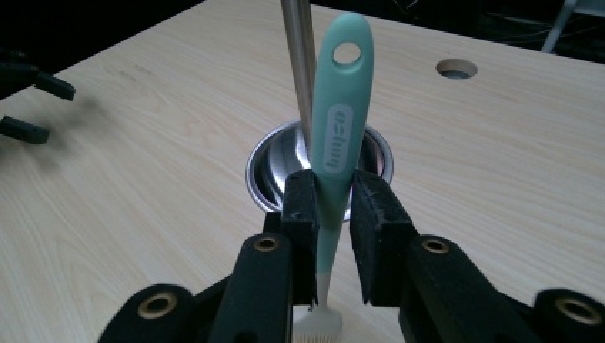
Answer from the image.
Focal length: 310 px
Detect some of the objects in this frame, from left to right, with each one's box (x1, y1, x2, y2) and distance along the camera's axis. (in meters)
1. stainless steel bowl: [245, 121, 394, 212], 0.323 m
2. metal rod: [281, 0, 317, 156], 0.234 m

